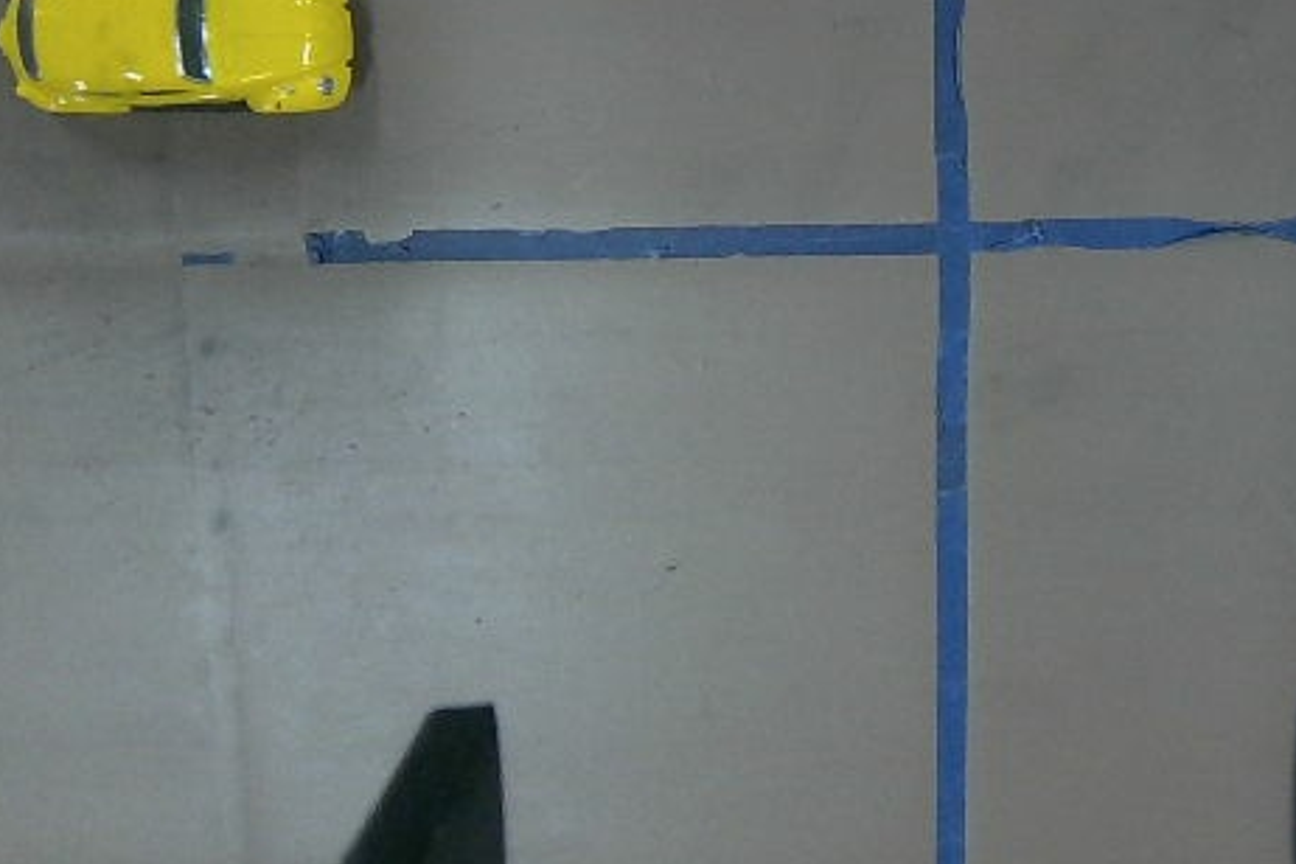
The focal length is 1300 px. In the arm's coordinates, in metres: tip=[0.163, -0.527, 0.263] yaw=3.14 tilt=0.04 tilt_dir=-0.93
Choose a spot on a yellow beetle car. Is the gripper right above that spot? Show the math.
Yellow beetle car: at (99, 35)
Where the gripper would land: (852, 382)
Error right in the picture ≈ -0.218 m
Error up in the picture ≈ 0.112 m
Picture right, in the arm's axes = (cos(yaw), sin(yaw)) = (cos(3.14), sin(3.14)) = (-1.000, 0.002)
Picture up, in the arm's axes = (-sin(yaw), cos(yaw)) = (-0.002, -1.000)
Move = error right · picture right + error up · picture up = -0.218 · (-1.000, 0.002) + 0.112 · (-0.002, -1.000) = (0.218, -0.112) m
Goal = tip + move = (0.163, -0.527) + (0.218, -0.112) = (0.381, -0.639) m
Distance to move = √(0.218² + (-0.112)²) = 0.245 m
Lined up (within 0.02 m)? 0.245 ≥ 0.02, so no
